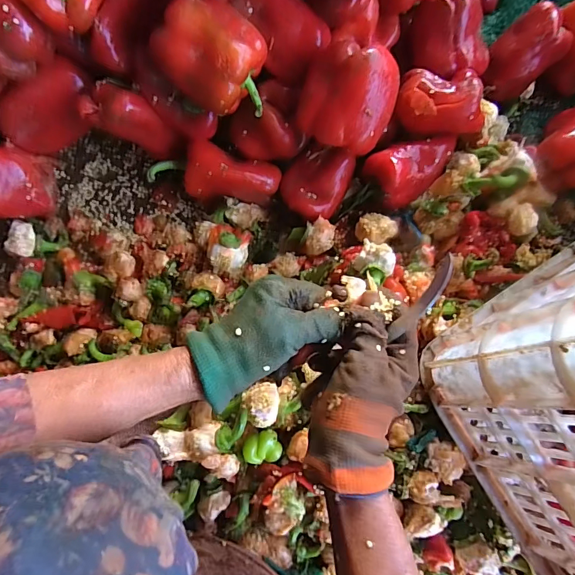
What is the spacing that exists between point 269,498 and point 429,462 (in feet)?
0.54

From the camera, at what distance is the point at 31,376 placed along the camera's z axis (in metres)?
0.25

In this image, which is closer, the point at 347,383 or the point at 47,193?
the point at 347,383

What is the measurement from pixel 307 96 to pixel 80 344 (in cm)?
36.6

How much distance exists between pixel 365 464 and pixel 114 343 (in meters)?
0.32

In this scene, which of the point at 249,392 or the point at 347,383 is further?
the point at 249,392

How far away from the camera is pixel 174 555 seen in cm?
13.5

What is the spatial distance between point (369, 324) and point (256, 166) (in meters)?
0.27

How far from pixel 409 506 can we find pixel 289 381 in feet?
0.57

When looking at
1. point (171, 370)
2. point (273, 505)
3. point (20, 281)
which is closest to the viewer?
point (171, 370)

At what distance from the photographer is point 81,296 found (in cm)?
47.2

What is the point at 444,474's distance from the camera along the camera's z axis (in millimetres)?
380

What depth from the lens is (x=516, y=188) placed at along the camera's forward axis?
0.44m

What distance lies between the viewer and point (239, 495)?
413 mm

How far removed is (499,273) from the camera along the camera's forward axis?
0.47 metres

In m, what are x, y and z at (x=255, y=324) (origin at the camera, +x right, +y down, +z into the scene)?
(-0.022, 0.026, 0.273)

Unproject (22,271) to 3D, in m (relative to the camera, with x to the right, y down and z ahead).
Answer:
(-0.304, -0.017, 0.463)

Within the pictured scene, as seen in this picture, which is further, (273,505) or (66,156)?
(66,156)

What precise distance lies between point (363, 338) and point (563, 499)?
0.21m

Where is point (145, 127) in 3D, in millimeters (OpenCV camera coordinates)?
(-151, -169, 431)

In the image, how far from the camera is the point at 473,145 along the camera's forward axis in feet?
1.53

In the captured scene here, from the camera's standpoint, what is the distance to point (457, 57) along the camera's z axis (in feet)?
1.39

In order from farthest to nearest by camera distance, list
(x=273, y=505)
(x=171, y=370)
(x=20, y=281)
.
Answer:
(x=20, y=281), (x=273, y=505), (x=171, y=370)
